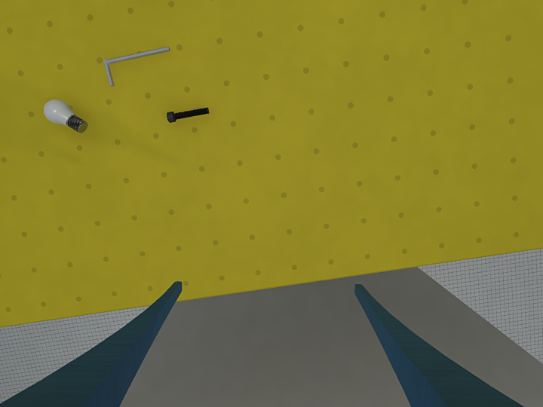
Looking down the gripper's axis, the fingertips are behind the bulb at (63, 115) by 15 centimetres.
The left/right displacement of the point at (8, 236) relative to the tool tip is 25 centimetres left.
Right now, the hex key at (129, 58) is 25 centimetres from the gripper tips.
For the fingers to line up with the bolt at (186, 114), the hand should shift 7 centimetres left.
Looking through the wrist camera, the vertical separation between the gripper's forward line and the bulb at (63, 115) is 9 centimetres up.
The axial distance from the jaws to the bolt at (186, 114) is 16 centimetres.
